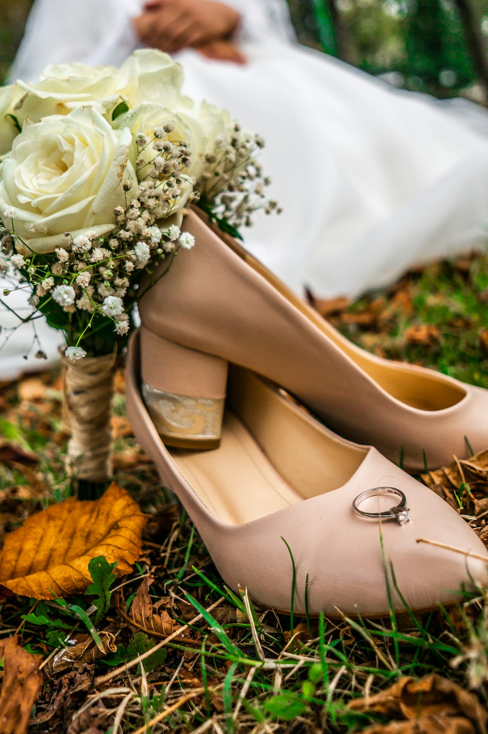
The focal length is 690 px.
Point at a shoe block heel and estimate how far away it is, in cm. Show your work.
Position in the image: (183, 391)
Edge pixels: (143, 327), (208, 447)
Size in pixels = sqrt((208 - 143)^2 + (447 - 327)^2) = 136 px
True size ≈ 6.9 cm
Depth = focal length * true size / size in pixels = 690 * 6.9 / 136 = 35.0 cm
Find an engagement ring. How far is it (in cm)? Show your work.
Position in the image: (387, 513)
Edge pixels: (355, 498), (407, 509)
Size in pixels = sqrt((407 - 355)^2 + (509 - 498)^2) = 53 px
True size ≈ 2.1 cm
Depth = focal length * true size / size in pixels = 690 * 2.1 / 53 = 27.3 cm
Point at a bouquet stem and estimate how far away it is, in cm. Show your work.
Position in the image: (88, 419)
Edge pixels: (87, 498), (90, 357)
Size in pixels = sqrt((90 - 87)^2 + (498 - 357)^2) = 141 px
True size ≈ 7.5 cm
Depth = focal length * true size / size in pixels = 690 * 7.5 / 141 = 36.7 cm
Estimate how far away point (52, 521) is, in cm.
32.6
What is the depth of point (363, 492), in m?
0.285
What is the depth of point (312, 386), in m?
0.349
